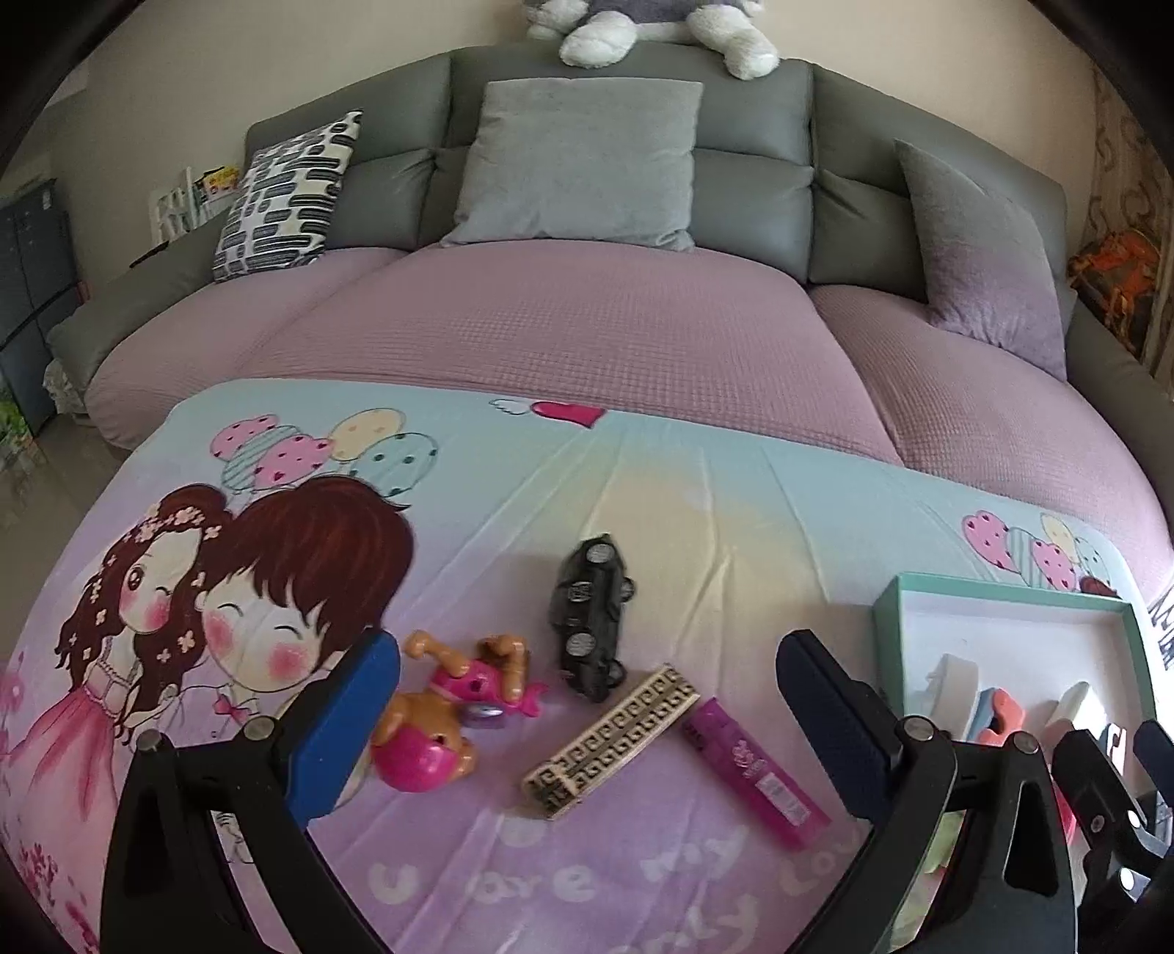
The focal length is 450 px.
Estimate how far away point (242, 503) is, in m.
0.243
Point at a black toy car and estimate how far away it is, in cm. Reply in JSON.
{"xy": [591, 617], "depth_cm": 17.9}
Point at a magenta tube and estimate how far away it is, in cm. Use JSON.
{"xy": [756, 775], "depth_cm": 14.8}
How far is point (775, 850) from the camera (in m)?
0.132
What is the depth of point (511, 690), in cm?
16.4
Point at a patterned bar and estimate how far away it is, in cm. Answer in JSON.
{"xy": [613, 738], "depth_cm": 16.0}
